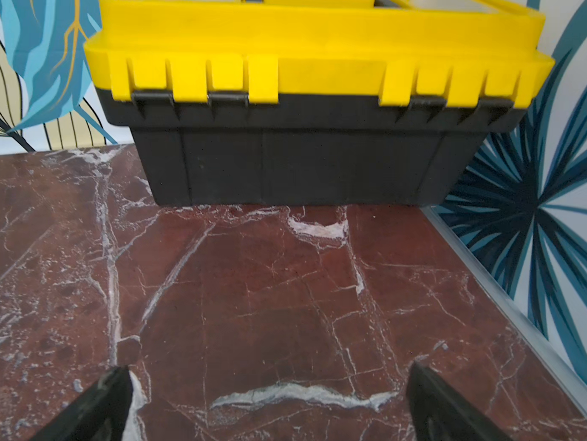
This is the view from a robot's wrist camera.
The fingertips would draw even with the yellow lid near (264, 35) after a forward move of 167 mm.
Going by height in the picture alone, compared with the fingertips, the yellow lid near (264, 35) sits higher.
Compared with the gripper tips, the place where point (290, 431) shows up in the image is lower.
